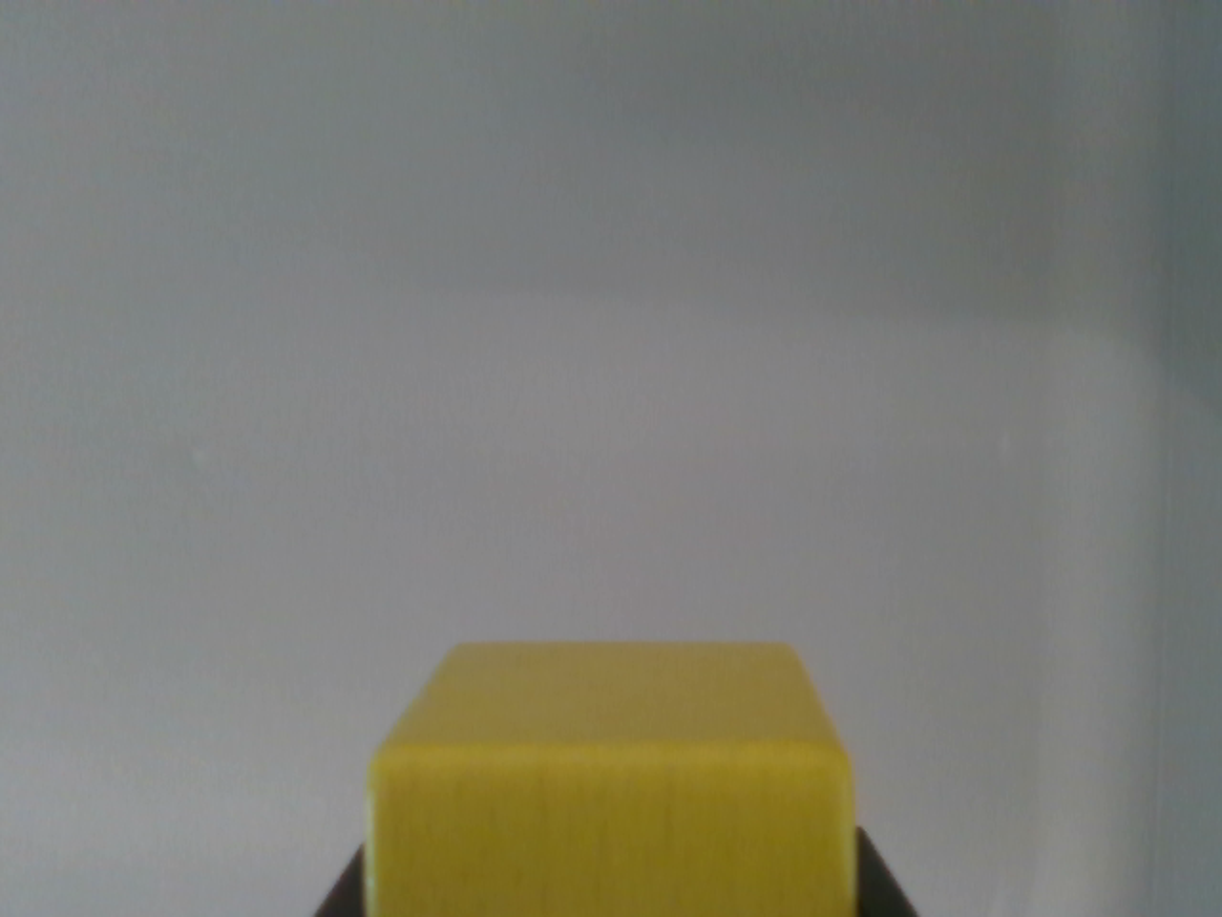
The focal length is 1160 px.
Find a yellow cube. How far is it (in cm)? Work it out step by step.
Location: (554, 778)
Opposite edges: (369, 780), (850, 780)
Size in pixels = 850 − 369 = 481 px
Real size ≈ 4.1 cm
Depth = focal length × real size / size in pixels = 1160 × 4.1 / 481 = 9.9 cm
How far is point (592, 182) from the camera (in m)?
0.317
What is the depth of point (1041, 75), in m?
0.307
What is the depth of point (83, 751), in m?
0.346
